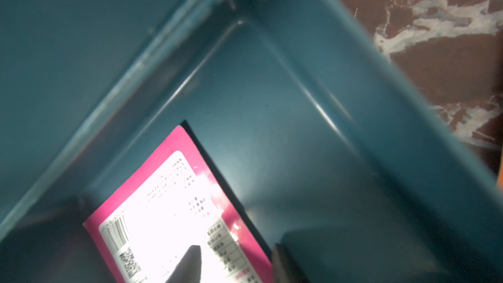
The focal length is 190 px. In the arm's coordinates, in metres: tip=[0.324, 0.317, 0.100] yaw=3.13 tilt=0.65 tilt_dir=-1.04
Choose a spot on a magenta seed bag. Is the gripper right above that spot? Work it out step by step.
Magenta seed bag: pixel (172, 214)
Spot straight below the gripper: (242, 248)
Offset right in the picture: about -0.040 m
Offset up in the picture: about 0.015 m
Picture right, in the arm's axes = (cos(yaw), sin(yaw)) = (cos(3.13), sin(3.13)) = (-1.000, 0.012)
Picture up, in the arm's axes = (-sin(yaw), cos(yaw)) = (-0.012, -1.000)
Move = offset right * picture right + offset up * picture up = -0.040 * (-1.000, 0.012) + 0.015 * (-0.012, -1.000) = (0.040, -0.015) m
New position = tip + move = (0.324, 0.317) + (0.040, -0.015) = (0.364, 0.302) m
Length of the move = sqrt(0.040^2 + (-0.015)^2) = 0.043 m
Lined up (within 0.02 m)? 0.043 >= 0.02, so no
